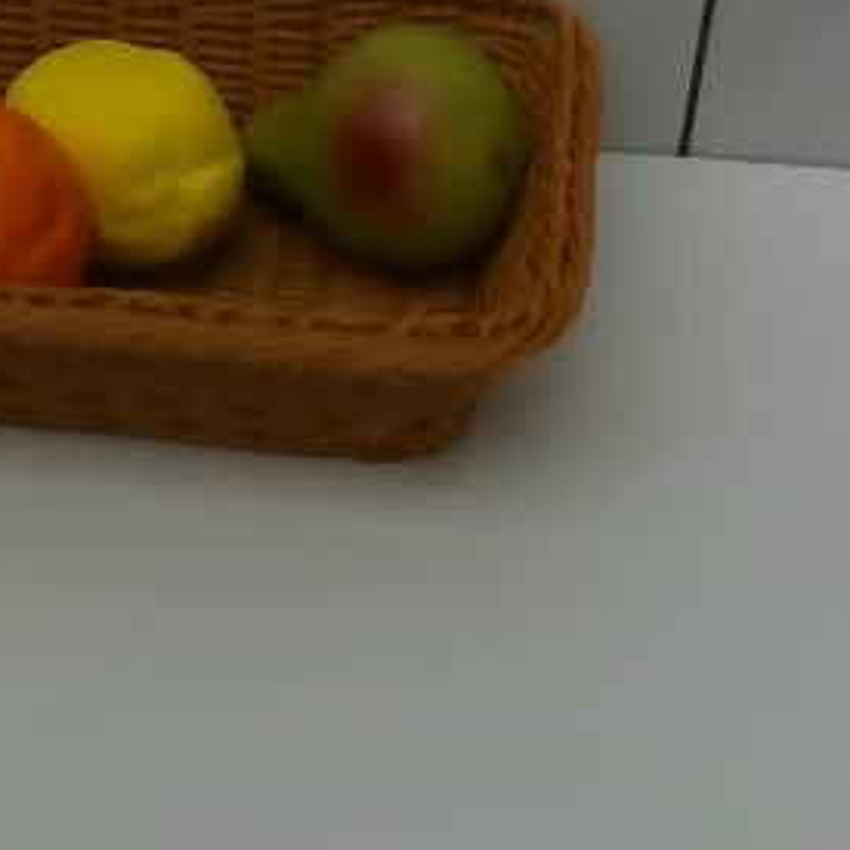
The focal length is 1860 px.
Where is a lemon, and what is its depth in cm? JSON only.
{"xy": [137, 115], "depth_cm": 54.8}
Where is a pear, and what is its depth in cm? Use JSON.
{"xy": [403, 146], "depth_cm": 54.2}
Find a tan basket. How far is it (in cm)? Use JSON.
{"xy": [279, 347], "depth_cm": 47.2}
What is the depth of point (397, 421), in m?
0.512
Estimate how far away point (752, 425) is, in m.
0.549
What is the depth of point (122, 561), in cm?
50.5
